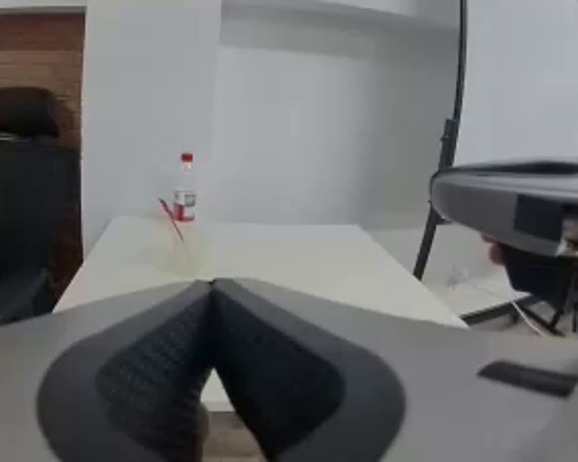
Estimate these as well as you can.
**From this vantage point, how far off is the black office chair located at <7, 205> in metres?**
Around 0.709 m

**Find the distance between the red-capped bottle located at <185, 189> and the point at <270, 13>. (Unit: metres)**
Around 0.663 m

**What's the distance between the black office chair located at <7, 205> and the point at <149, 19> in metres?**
Around 0.747 m

